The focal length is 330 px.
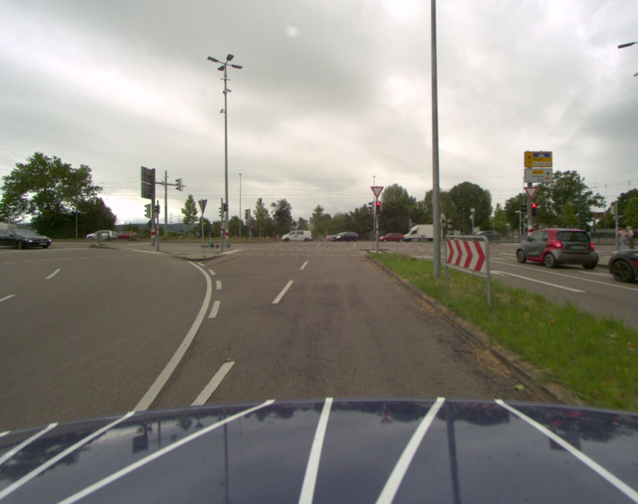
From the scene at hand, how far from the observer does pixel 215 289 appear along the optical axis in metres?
9.58

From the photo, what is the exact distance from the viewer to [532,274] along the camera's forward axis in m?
11.1

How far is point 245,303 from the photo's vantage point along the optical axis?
25.4ft

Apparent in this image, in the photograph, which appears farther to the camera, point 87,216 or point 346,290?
point 87,216

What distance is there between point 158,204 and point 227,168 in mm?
5492

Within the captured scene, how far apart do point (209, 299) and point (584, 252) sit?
12836 millimetres

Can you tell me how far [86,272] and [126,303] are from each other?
7336mm

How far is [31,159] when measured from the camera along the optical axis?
55.8m

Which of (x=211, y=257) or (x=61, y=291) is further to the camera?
(x=211, y=257)

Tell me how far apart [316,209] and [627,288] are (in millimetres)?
55885

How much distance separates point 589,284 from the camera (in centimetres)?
901

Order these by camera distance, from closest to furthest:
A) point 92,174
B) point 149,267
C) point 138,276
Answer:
point 138,276
point 149,267
point 92,174

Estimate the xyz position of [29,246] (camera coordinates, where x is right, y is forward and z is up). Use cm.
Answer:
(-2102, 2481, 45)

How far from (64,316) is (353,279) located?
719 centimetres

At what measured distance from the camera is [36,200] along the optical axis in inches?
2137

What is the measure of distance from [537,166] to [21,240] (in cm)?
3525

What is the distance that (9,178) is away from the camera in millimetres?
52343

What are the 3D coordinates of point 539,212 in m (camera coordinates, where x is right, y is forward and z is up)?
(51.91, 75.49, 9.34)

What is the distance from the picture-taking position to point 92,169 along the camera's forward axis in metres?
61.0

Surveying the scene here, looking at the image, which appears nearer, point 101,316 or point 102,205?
point 101,316

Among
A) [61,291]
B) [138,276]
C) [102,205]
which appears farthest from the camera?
[102,205]

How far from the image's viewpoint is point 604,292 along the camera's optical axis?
7.91 meters

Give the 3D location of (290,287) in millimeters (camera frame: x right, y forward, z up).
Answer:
(-800, 9536, -996)
